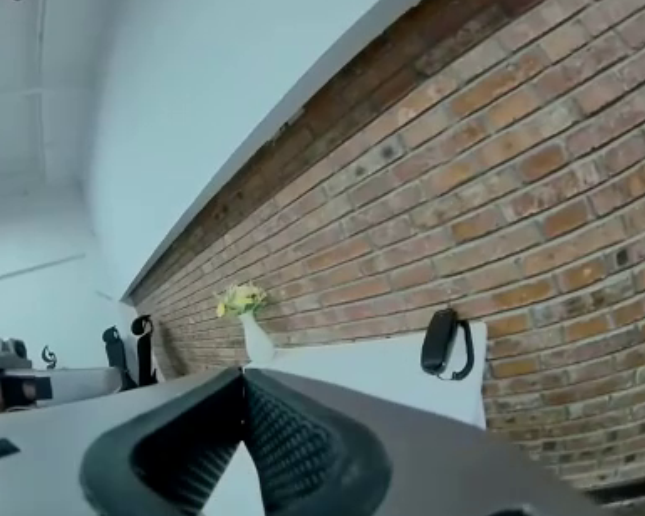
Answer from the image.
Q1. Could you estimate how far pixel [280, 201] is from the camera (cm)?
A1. approx. 80.2 cm

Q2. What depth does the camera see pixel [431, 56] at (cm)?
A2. approx. 46.6 cm

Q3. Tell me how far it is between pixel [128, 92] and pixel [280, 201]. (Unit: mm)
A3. approx. 1129 mm

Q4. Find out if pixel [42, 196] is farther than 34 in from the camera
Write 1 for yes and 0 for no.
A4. 1

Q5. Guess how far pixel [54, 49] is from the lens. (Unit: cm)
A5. approx. 76.3 cm

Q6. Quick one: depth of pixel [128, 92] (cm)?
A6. approx. 92.9 cm

